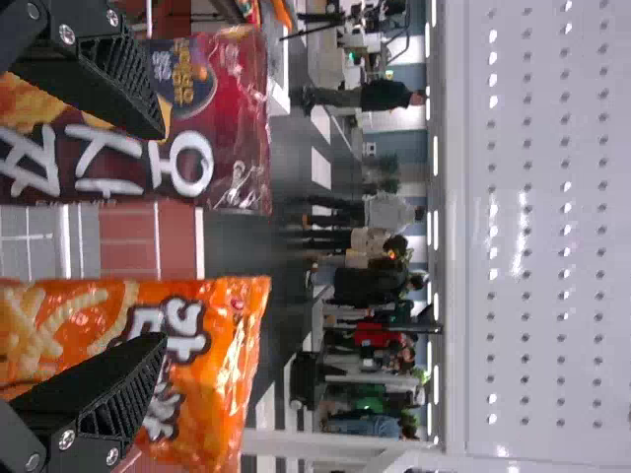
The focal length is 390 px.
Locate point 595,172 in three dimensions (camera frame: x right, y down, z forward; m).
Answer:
(0.196, -0.044, 0.273)

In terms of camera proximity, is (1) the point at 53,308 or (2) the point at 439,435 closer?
(1) the point at 53,308

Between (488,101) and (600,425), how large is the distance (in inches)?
9.97

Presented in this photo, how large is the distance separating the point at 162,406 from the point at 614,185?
360 millimetres

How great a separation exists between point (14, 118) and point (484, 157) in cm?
32.0

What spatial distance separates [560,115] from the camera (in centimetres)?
27.6

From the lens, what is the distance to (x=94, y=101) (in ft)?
0.40

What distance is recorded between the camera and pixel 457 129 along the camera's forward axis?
0.943 feet

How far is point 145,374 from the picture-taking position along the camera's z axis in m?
0.14

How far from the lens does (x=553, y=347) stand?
0.937 feet

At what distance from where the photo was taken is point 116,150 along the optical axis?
0.27 metres

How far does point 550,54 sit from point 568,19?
0.03 meters

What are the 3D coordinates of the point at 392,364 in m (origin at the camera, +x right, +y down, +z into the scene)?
(0.946, 1.690, 5.029)

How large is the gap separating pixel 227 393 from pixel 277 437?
75mm

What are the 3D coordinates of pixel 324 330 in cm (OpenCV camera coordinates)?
(6.8, 131.5, 528.9)

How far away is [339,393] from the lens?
4543mm

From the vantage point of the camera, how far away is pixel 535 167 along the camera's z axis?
0.917ft

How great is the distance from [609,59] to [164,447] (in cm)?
42.7

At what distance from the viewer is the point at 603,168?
27.2 cm
